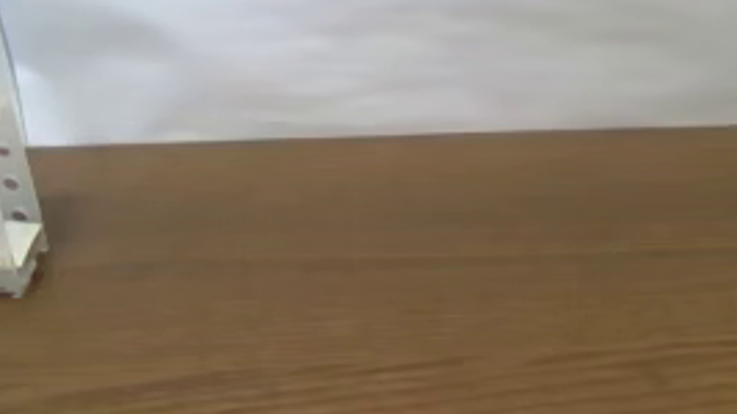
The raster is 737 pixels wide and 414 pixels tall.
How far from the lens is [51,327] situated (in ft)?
1.465

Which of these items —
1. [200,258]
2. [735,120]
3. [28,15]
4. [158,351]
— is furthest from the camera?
[735,120]

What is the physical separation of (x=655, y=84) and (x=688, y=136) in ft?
0.145

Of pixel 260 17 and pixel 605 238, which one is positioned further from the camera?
pixel 260 17

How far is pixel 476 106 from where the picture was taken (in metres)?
0.634

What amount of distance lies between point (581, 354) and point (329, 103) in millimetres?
289

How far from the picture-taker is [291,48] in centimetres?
61.4

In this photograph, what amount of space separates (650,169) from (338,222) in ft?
0.696

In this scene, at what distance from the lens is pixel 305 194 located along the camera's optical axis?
56.4cm

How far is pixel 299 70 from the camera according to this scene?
62.1 cm

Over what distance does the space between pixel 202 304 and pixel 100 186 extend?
16.1cm

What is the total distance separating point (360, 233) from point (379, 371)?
130mm

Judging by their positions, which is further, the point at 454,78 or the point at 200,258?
the point at 454,78

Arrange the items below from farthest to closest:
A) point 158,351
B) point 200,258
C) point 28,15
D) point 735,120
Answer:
point 735,120 > point 28,15 > point 200,258 > point 158,351

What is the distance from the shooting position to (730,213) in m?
0.527

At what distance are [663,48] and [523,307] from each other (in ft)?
0.877

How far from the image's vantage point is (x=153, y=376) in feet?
1.344

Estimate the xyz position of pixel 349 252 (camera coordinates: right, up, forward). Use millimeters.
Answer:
(-9, -26, 501)

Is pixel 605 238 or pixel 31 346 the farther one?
pixel 605 238

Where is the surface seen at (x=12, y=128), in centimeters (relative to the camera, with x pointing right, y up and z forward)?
(-16.7, 3.6, 45.0)

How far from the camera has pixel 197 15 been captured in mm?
602

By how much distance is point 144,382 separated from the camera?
406 mm

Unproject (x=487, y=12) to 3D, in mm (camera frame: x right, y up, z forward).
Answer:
(80, 128, 604)
